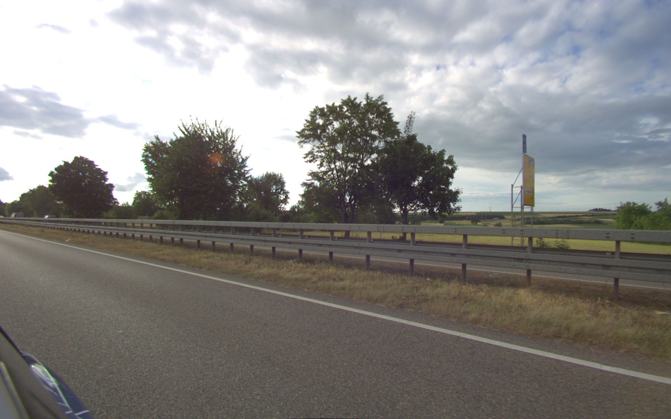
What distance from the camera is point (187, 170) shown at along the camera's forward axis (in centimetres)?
3490

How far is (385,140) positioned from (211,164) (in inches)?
815

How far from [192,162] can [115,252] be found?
22564 mm

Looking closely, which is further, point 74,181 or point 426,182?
point 74,181

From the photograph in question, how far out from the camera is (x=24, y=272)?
9.02 meters

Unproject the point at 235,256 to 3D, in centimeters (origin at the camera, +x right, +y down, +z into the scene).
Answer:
(-311, 154, 1147)

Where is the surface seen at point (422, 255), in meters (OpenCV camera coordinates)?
(2.10, 1.04, 7.95)

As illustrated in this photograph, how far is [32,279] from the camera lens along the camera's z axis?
8.06 m

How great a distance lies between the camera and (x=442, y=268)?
357 inches

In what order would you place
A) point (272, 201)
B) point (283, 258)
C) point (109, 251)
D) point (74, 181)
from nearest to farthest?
point (283, 258), point (109, 251), point (272, 201), point (74, 181)

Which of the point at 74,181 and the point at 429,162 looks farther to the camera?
the point at 74,181

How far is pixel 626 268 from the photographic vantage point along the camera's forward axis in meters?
5.70

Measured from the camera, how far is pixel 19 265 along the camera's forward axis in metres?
10.2

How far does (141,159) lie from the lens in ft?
137

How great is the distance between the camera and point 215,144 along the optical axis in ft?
121

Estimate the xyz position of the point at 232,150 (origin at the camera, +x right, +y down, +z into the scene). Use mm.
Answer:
(-11287, -6547, 40384)

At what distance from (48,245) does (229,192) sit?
20163 millimetres

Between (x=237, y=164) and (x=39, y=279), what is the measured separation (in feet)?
98.3

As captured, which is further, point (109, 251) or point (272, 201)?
point (272, 201)

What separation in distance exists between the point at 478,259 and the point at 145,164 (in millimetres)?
42131

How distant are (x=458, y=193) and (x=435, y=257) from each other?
14711 mm

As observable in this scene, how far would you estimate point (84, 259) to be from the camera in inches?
452

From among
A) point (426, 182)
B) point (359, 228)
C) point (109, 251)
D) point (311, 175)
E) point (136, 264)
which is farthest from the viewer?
point (311, 175)
